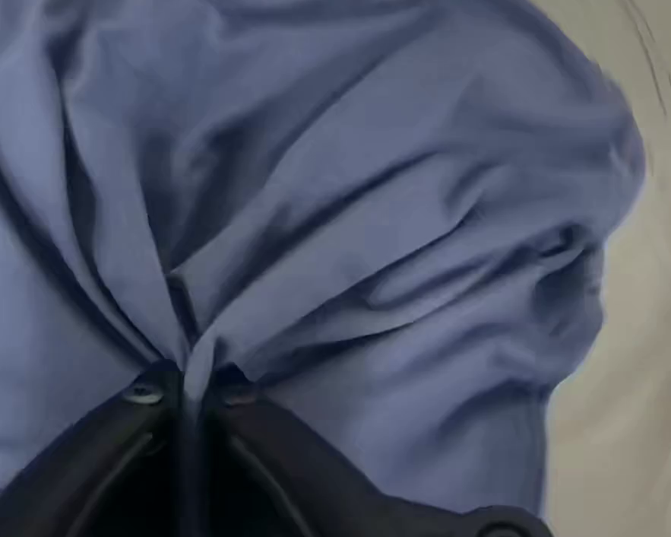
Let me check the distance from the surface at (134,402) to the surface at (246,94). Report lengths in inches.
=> Roughly 4.2 in in a straight line.
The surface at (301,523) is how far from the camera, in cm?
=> Estimated at 6.2 cm.
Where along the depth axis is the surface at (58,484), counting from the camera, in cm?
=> Maybe 5.6 cm.
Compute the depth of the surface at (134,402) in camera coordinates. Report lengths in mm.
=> Roughly 84 mm.
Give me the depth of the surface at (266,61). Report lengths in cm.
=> The surface at (266,61) sits about 14.2 cm away.
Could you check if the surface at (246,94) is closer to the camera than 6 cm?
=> Nope.
